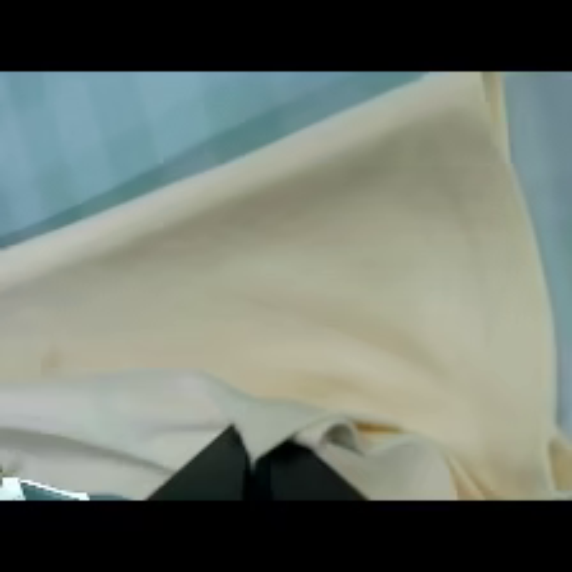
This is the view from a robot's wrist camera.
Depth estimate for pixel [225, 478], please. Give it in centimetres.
Roughly 14.3 cm from the viewpoint.
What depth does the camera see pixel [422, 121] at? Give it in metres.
Looks like 0.200 m.
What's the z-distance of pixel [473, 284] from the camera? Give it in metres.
Estimated at 0.212 m.
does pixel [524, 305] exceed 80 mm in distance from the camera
yes
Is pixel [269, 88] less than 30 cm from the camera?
yes
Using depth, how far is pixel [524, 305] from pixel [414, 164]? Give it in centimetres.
~6.2 cm
